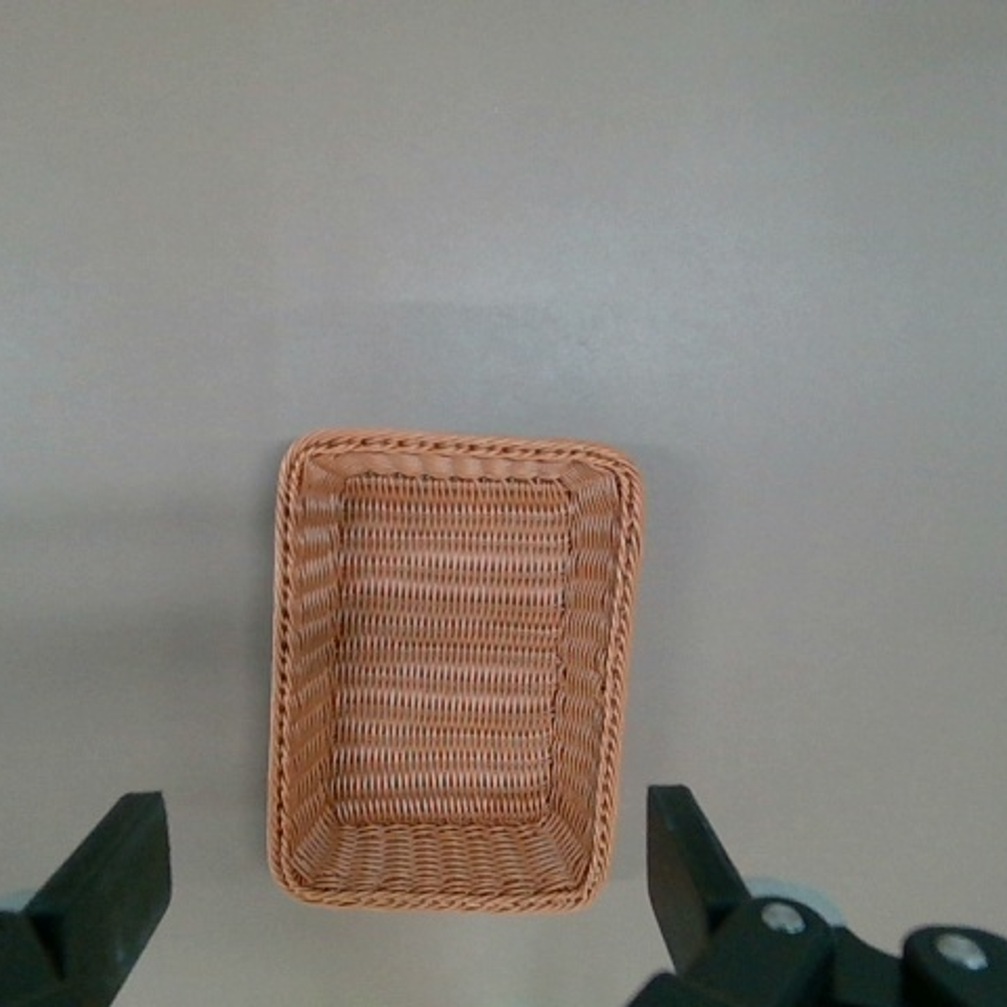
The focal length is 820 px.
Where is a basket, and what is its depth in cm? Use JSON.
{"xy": [454, 571], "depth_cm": 60.4}
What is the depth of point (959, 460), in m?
0.610
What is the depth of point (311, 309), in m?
0.583
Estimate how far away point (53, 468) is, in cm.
59.1
